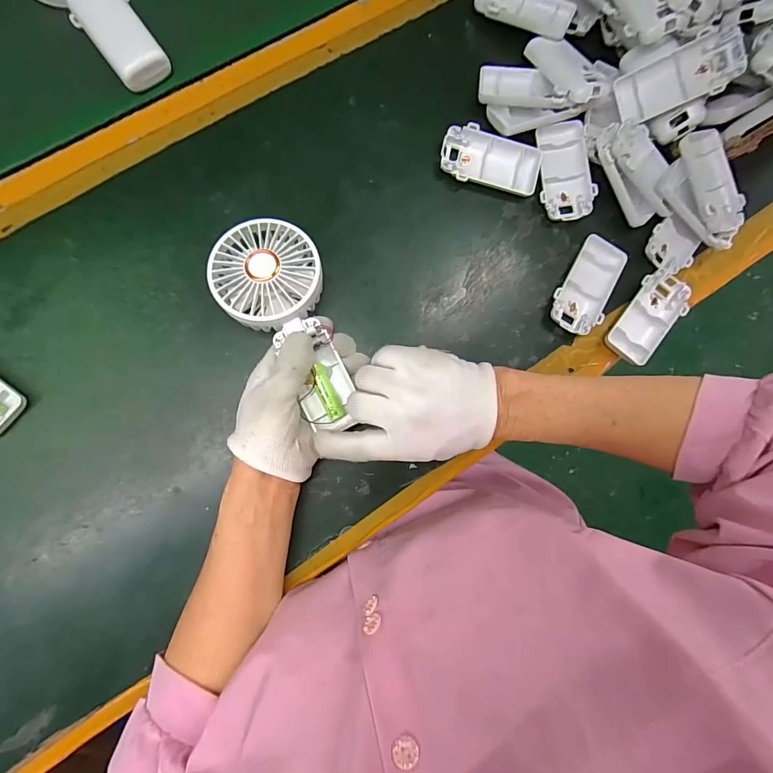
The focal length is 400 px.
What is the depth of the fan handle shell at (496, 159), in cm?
38.8
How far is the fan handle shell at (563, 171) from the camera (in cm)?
39.9
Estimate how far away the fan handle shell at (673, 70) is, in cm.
36.7
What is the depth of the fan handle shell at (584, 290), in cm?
39.3
